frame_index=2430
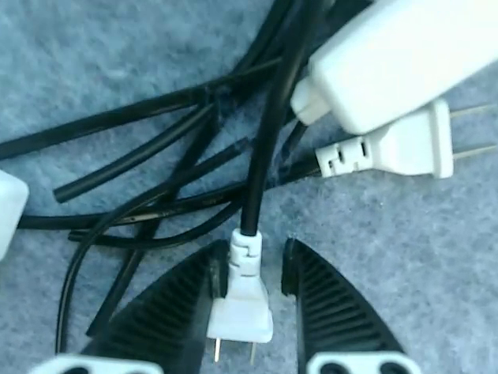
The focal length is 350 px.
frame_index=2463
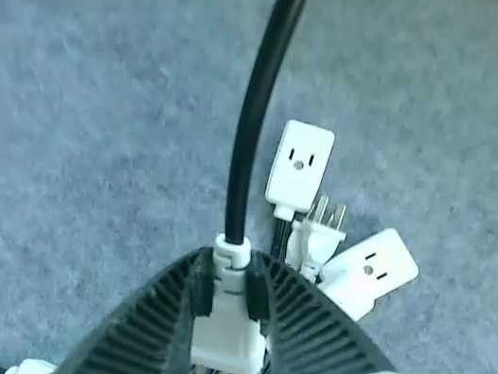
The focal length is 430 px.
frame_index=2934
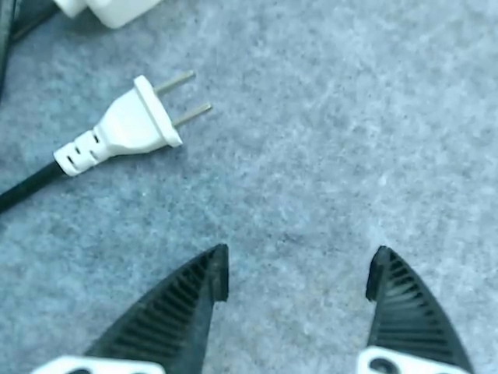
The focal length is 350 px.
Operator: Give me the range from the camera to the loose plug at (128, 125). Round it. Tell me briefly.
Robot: Estimated at 4 in.
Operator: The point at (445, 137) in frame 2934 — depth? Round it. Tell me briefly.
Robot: Maybe 5 in.
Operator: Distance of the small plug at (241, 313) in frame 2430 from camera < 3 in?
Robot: no
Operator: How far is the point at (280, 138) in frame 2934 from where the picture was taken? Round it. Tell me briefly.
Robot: Looks like 5 in.
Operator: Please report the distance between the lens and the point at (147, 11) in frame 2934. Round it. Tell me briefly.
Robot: About 5 in.
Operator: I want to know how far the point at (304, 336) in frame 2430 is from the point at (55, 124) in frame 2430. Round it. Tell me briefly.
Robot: That's roughly 4 in.
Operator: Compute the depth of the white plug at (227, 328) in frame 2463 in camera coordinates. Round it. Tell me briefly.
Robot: Somewhere near 5 in.
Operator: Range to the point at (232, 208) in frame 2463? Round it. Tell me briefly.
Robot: About 4 in from the camera.
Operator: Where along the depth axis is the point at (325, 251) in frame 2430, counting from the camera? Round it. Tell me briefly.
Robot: Estimated at 5 in.
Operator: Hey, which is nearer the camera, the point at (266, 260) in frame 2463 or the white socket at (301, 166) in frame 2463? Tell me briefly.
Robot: It's the point at (266, 260) in frame 2463.
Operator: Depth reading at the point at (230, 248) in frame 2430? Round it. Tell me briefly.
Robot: Approximately 4 in.
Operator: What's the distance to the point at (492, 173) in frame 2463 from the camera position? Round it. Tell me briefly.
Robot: Approximately 10 in.
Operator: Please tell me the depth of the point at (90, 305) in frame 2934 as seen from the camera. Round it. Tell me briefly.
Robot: I'd say 5 in.
